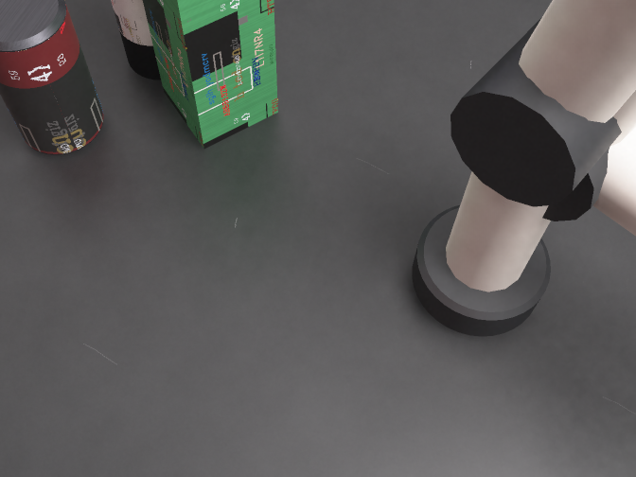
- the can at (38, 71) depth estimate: 20.2 in
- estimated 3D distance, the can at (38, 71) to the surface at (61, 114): 1.9 in
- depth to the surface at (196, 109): 22.0 in
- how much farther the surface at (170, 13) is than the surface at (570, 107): 6.1 in
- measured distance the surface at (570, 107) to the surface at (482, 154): 2.2 in
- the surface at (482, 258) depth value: 18.6 in
